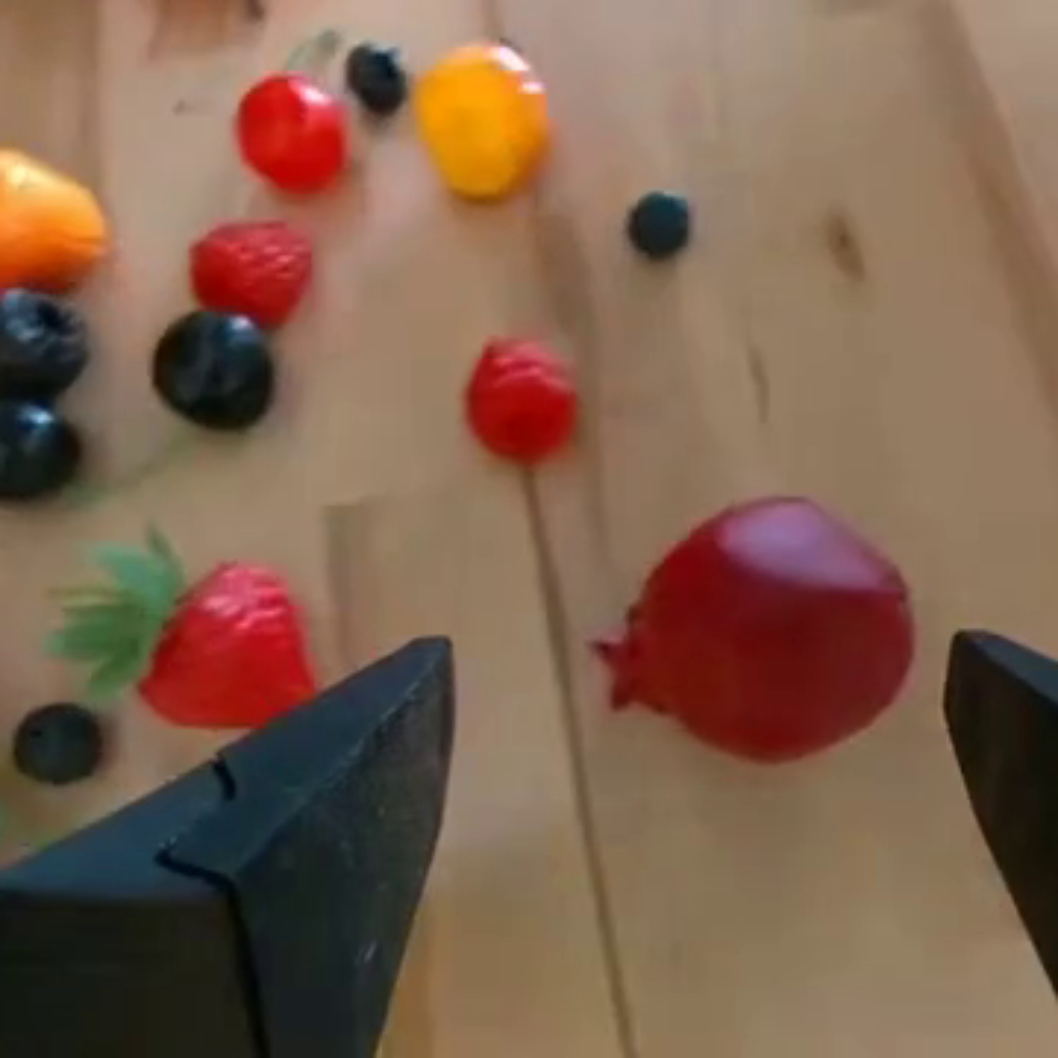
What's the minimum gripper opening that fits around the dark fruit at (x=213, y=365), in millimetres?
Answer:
24 mm
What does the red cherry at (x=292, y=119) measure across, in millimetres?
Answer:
25 mm
